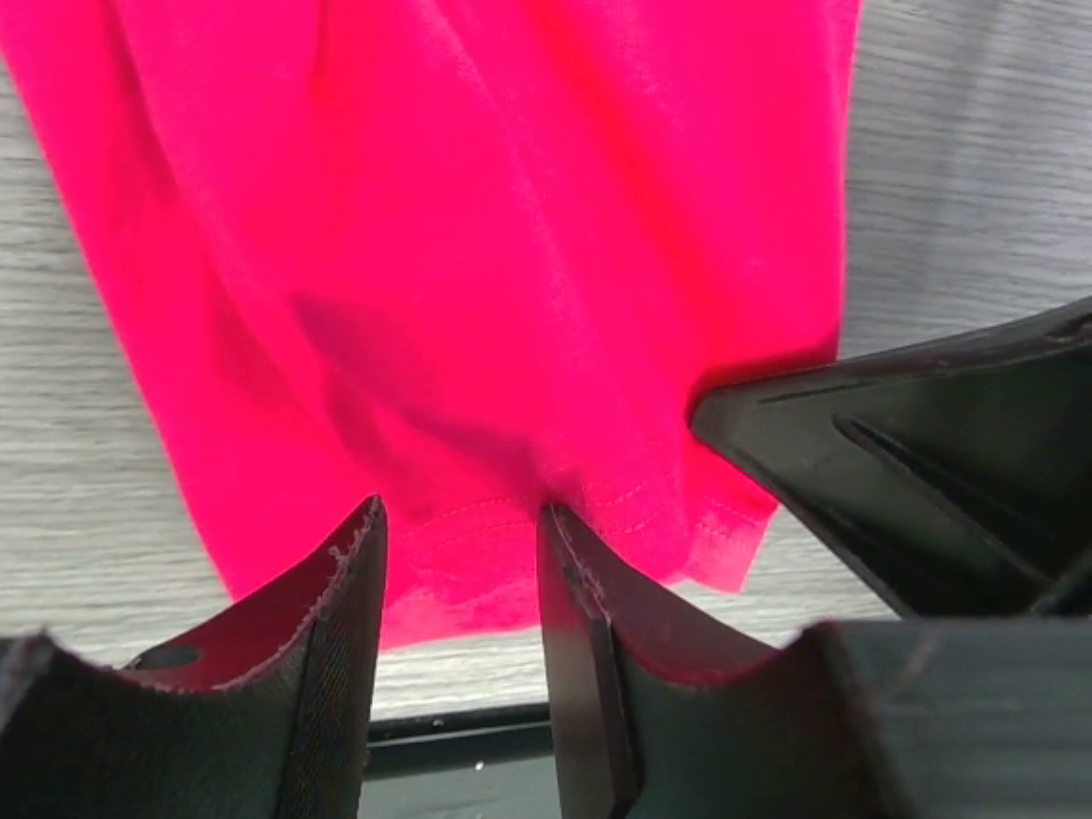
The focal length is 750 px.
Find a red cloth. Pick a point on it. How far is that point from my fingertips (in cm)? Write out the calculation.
Where the fingertips would meet: at (466, 525), depth ≈ 14.9 cm
Red cloth: at (432, 237), depth ≈ 14.2 cm
Forward = object depth - fingertip depth = 14.2 - 14.9 = -0.7 cm
Right of the fingertips ≈ -0.6 cm
Down from the fingertips ≈ -5.5 cm
Straight-line distance = sqrt(forward^2 + right^2 + down^2) = sqrt((-0.7)^2 + (-0.6)^2 + (-5.5)^2) = 5.6 cm
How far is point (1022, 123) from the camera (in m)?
0.187
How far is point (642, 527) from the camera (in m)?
0.166
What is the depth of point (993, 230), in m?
0.196
